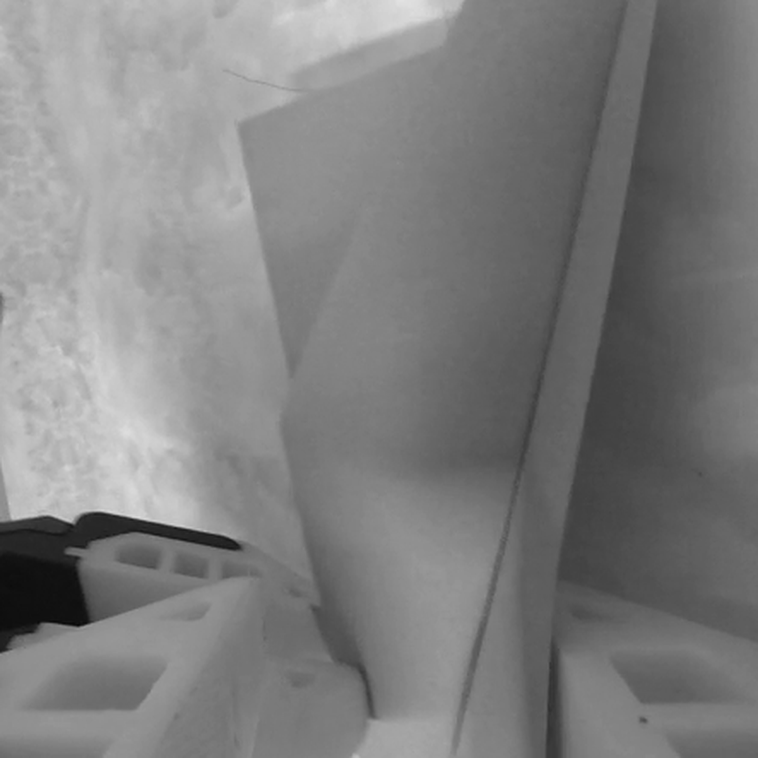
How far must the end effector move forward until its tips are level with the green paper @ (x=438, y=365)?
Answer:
Something like 16 mm.
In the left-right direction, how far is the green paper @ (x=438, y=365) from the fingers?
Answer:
That's 7 mm right.
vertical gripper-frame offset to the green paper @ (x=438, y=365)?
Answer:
Estimate: 30 mm up.
